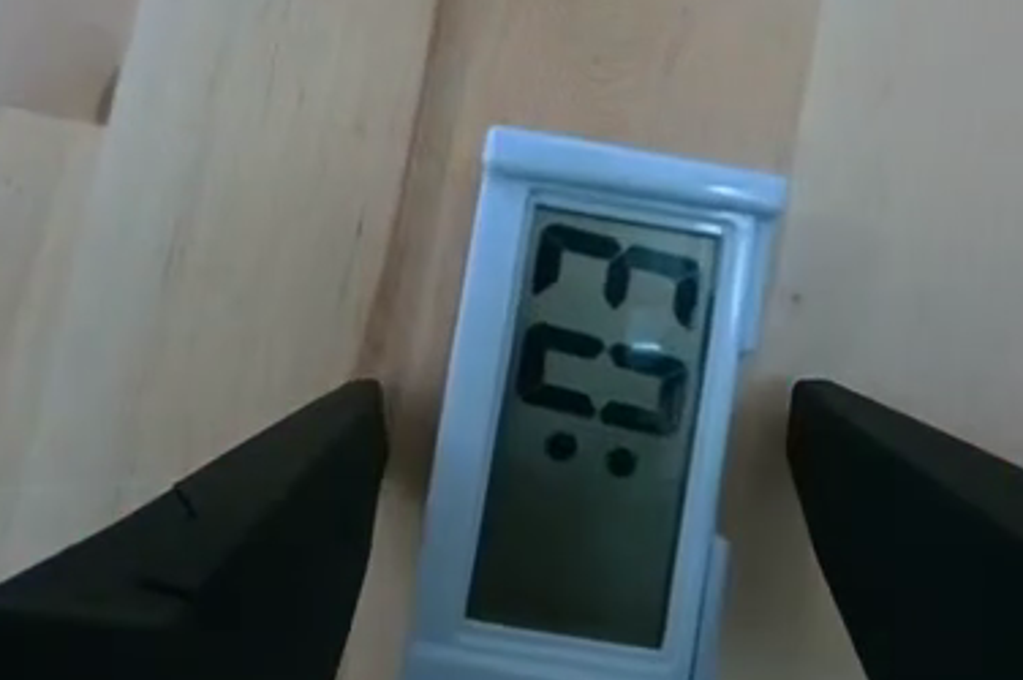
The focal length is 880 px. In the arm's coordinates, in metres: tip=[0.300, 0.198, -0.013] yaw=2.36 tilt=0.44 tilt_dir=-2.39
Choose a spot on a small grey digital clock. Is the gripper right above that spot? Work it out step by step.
Small grey digital clock: at (583, 439)
Where the gripper would land: (592, 411)
Gap right in the picture ≈ -0.003 m
Gap up in the picture ≈ -0.001 m
Picture right, in the arm's axes = (cos(yaw), sin(yaw)) = (cos(2.36), sin(2.36)) = (-0.710, 0.704)
Picture up, in the arm's axes = (-sin(yaw), cos(yaw)) = (-0.704, -0.710)
Move = gap right · picture right + gap up · picture up = -0.003 · (-0.710, 0.704) + (-0.001) · (-0.704, -0.710) = (0.003, -0.001) m
Target = tip + move = (0.300, 0.198) + (0.003, -0.001) = (0.303, 0.197) m
Distance to move = √(0.003² + (-0.001)²) = 0.003 m
Lined up (within 0.02 m)? 0.003 < 0.02, so yes
